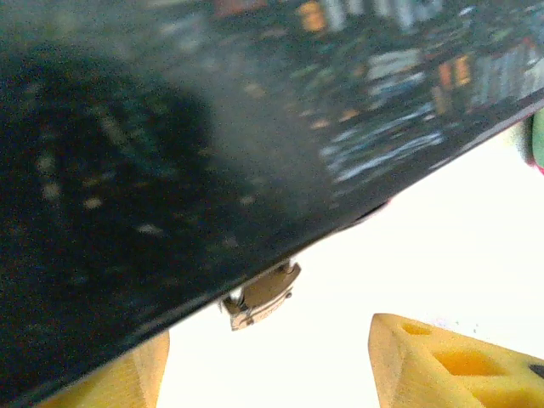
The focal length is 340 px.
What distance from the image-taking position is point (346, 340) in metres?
0.17

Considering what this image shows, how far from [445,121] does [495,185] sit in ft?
0.69

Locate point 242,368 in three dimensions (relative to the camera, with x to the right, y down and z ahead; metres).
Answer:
(-0.010, 0.068, 0.140)

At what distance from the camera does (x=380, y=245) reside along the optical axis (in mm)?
174

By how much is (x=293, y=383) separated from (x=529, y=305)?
0.23 metres

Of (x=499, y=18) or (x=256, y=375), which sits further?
(x=256, y=375)

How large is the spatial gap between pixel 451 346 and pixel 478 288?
195mm

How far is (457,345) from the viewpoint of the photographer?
0.219 ft

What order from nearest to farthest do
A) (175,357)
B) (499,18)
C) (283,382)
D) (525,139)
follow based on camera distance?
(499,18)
(175,357)
(283,382)
(525,139)

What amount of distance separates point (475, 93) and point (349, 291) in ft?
0.40

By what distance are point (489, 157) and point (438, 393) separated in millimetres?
211

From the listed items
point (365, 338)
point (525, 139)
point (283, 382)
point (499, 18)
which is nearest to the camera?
point (499, 18)

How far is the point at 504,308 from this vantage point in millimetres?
246

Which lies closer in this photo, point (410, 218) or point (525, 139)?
point (410, 218)

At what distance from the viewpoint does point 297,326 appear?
152mm

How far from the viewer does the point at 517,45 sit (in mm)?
65

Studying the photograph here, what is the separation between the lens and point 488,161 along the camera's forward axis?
0.713 ft

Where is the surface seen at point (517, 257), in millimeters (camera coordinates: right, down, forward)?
(189, 38, 249)

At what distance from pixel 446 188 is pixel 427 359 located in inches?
6.37

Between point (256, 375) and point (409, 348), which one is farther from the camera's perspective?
point (256, 375)

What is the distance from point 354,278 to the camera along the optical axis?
0.17 meters

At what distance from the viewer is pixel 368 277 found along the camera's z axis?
17.2 cm

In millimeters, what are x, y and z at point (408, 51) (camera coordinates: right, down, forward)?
(22, -24, 51)
